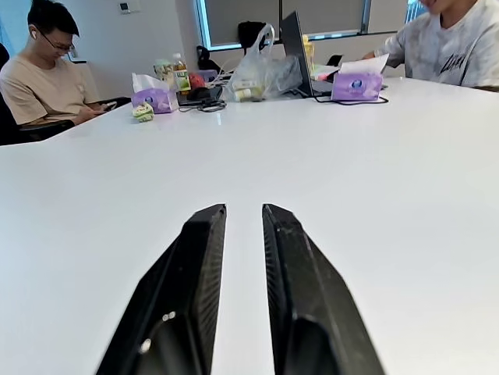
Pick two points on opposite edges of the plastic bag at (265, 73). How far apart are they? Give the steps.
Actual span ≈ 18.1 cm
Edges: (243, 58), (289, 89)
Span in the image = √((289 − 243)² + (89 − 58)²) = 55 px
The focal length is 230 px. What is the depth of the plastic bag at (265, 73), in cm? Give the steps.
Depth = focal length × actual span / span in the image = 230 × 18.1 / 55 = 75.7 cm
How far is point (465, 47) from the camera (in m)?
0.84
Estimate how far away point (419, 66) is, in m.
0.99
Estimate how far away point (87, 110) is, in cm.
126.6
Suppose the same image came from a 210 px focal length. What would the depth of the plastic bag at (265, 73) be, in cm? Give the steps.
Depth = focal length × actual span / span in the image = 210 × 18.1 / 55 = 69.1 cm
